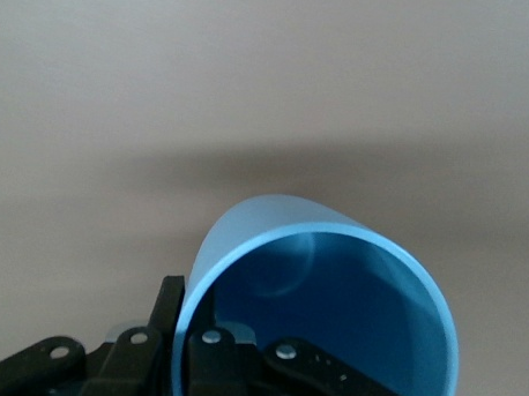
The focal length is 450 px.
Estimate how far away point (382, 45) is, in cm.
30.8
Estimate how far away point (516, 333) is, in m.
0.342
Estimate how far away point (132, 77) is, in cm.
30.7
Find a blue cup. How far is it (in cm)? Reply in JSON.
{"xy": [292, 268], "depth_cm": 23.8}
